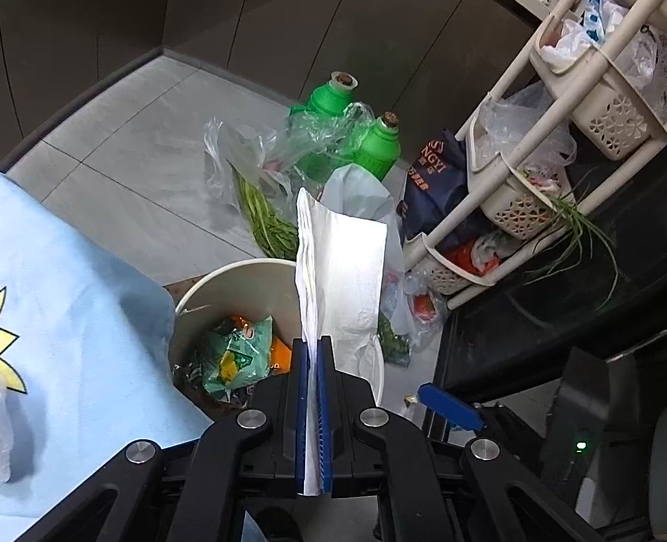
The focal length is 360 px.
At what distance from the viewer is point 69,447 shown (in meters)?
0.123

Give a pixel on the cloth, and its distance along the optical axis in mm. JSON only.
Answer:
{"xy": [60, 281], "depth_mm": 158}

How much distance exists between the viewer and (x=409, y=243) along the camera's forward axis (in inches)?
34.86

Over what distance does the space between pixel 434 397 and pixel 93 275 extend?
25.7 cm

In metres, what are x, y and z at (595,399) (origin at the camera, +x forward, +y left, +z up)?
(0.115, -0.114, -0.055)

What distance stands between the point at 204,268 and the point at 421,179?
0.580 m

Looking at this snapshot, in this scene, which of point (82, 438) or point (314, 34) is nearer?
point (82, 438)

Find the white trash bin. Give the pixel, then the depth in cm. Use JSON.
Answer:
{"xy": [227, 281], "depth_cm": 32.5}

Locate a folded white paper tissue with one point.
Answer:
[343, 270]

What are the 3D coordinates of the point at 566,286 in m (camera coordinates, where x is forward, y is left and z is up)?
(0.616, -0.480, -0.032)

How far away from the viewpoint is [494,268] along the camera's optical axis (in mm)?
850

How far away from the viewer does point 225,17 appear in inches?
37.76

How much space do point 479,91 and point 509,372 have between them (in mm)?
818

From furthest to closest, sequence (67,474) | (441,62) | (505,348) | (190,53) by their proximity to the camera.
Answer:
(190,53) > (441,62) > (505,348) > (67,474)

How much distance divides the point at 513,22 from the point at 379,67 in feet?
1.500

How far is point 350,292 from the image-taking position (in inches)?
5.98

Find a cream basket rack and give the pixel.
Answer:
(602, 108)

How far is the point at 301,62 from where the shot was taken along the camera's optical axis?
1049 mm

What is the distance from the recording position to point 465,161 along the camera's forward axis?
789mm

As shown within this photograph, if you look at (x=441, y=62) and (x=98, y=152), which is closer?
(x=98, y=152)

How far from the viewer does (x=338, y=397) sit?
0.092 metres
